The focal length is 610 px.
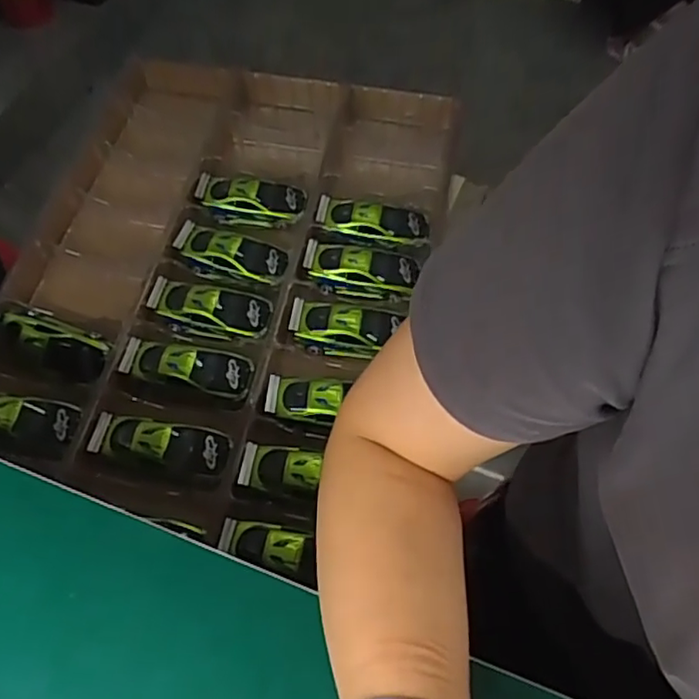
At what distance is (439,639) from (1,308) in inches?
22.62

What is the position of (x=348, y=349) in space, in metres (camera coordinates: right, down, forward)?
(-0.001, 0.000, 0.633)

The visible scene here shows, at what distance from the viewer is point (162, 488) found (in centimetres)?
56.1

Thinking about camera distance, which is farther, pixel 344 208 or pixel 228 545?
pixel 344 208

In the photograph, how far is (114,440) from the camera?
58.6 cm

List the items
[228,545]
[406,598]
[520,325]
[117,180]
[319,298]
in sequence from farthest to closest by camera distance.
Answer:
[117,180], [319,298], [228,545], [406,598], [520,325]

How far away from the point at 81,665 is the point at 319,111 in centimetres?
71.7

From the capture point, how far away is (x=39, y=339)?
61.5 centimetres

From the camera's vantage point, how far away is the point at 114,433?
0.59m

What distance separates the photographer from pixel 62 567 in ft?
1.05

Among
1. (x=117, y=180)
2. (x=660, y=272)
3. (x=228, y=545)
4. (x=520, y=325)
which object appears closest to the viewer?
(x=660, y=272)

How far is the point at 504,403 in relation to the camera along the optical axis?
247 mm

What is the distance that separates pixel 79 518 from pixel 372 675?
18.4cm

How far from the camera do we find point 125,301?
2.303 ft

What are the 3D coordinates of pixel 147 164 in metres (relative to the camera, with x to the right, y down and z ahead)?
(-0.264, -0.242, 0.798)

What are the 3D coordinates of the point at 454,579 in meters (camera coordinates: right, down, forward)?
(0.049, 0.106, 0.282)

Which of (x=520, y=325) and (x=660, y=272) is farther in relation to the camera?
(x=520, y=325)

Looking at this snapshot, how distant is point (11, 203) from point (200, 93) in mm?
901

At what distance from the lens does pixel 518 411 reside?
24.7 centimetres

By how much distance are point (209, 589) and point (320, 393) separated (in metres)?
0.29

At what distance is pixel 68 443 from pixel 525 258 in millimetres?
520

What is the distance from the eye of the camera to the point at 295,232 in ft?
2.35

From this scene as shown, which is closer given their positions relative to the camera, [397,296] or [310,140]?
[397,296]
